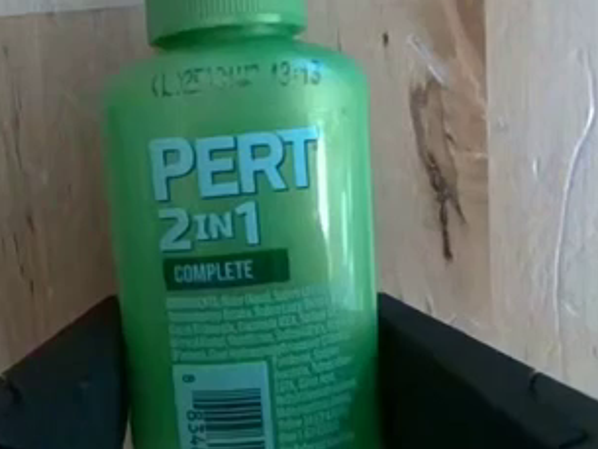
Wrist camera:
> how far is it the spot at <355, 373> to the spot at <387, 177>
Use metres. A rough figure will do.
0.04
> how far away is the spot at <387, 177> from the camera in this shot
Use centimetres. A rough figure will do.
11
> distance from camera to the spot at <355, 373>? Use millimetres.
88
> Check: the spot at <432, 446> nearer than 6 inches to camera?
Yes
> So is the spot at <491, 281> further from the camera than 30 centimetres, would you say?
No
